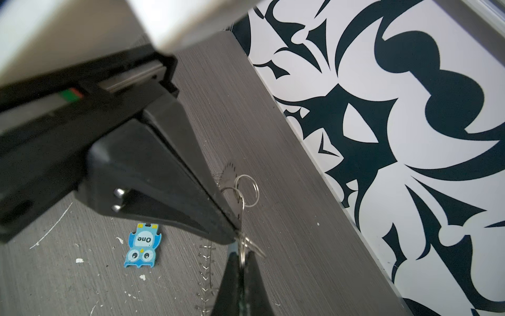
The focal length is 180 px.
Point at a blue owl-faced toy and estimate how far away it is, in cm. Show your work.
Location: (144, 240)
Endpoints: (128, 243), (155, 248)
Size in pixels = sqrt((155 - 128)^2 + (248 - 243)^2) = 27 px
Actual size ≈ 4.8 cm
Depth = focal length * actual size / size in pixels = 180 * 4.8 / 27 = 32.0 cm
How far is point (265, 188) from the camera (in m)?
0.472
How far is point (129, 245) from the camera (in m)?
0.313
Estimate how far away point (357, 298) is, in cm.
43.5
